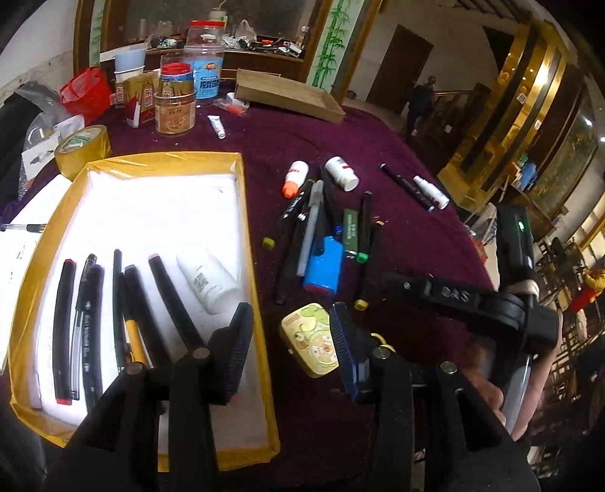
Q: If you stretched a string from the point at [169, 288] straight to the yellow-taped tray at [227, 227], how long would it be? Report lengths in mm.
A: 99mm
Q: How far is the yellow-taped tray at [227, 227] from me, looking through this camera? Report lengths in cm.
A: 25.1cm
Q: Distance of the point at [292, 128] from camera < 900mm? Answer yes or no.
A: yes
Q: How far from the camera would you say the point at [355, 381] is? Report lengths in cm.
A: 6.9cm
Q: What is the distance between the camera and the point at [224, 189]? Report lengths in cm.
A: 28.5cm
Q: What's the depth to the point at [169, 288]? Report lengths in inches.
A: 7.0in
